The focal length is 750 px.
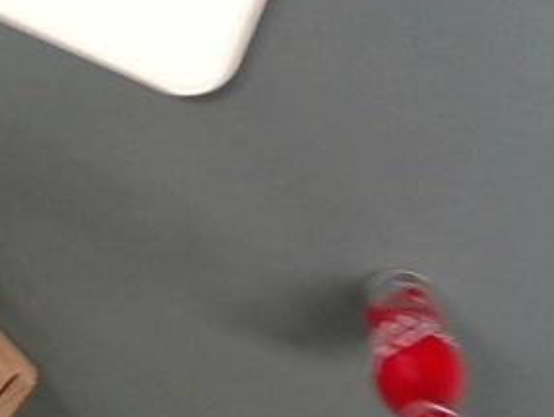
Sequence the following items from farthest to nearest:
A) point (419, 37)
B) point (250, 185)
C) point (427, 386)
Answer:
point (250, 185)
point (419, 37)
point (427, 386)

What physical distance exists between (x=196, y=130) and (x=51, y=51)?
112 mm

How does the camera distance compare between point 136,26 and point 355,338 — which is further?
point 355,338

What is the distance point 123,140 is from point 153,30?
0.262ft

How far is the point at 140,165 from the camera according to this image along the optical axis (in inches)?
20.84

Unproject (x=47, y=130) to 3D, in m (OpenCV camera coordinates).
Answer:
(-0.162, -0.055, 0.527)

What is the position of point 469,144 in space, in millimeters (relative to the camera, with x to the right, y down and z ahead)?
(132, -44, 512)

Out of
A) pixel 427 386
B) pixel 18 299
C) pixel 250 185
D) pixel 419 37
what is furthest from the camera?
pixel 18 299

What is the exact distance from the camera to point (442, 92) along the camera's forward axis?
0.504 meters

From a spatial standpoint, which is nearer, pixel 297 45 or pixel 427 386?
pixel 427 386

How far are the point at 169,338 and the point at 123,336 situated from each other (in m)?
0.036

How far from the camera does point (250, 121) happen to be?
517 mm

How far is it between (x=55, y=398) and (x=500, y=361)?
0.345 meters

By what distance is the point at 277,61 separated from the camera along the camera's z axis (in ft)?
1.657

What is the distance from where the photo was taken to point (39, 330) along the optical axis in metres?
0.569

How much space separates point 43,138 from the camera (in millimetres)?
528

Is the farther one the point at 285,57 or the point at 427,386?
the point at 285,57

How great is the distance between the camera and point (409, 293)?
503mm

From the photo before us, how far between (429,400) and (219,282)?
0.202m

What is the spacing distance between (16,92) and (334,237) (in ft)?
0.804

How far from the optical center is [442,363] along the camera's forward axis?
1.377ft

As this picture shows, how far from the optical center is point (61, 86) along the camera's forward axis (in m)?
0.518

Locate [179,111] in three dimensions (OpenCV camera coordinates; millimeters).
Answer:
(-68, -67, 517)
